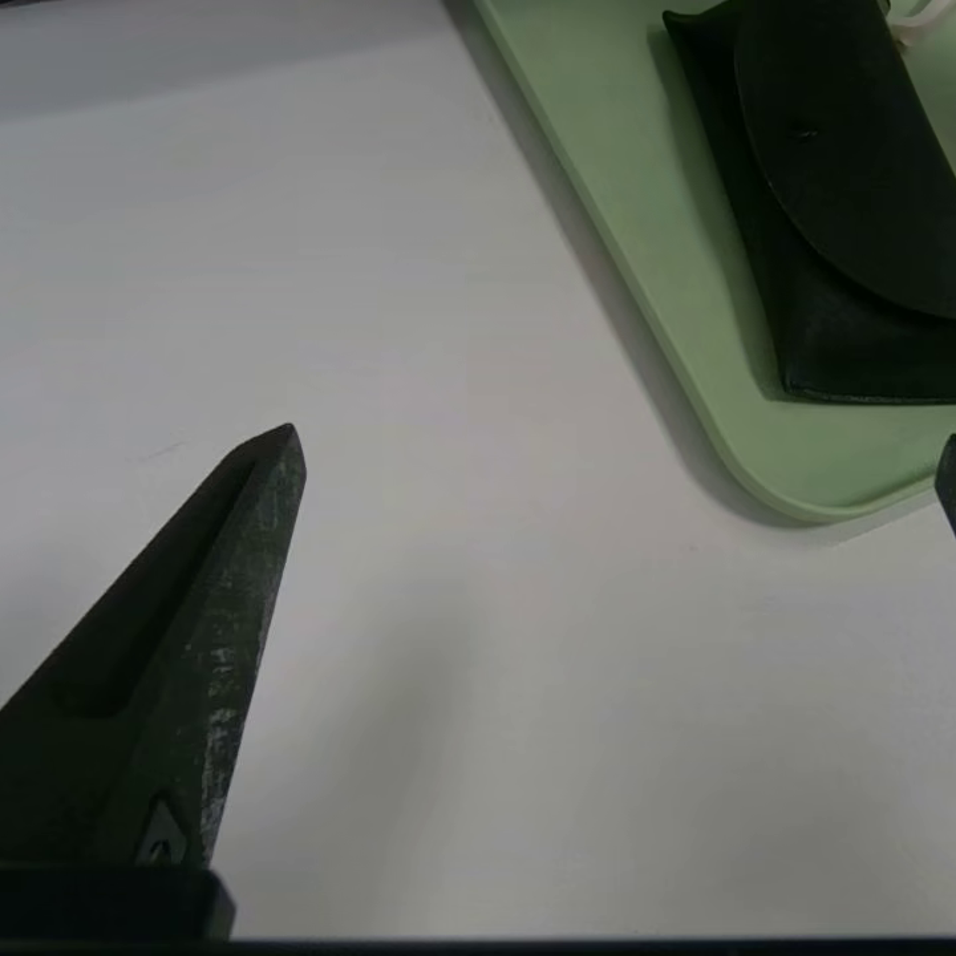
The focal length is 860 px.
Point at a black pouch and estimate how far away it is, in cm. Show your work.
Pixel: (891, 307)
Edge pixels: (740, 231), (947, 163)
Span in pixels = √((947 − 740)² + (231 − 163)²) = 218 px
Physical span ≈ 6.7 cm
Distance from the camera = focal length × physical span / span in pixels = 860 × 6.7 / 218 = 26.4 cm
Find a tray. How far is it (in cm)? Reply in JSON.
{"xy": [833, 460], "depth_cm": 26.3}
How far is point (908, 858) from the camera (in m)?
0.22
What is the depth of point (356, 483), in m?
0.24
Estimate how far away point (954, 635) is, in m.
0.25
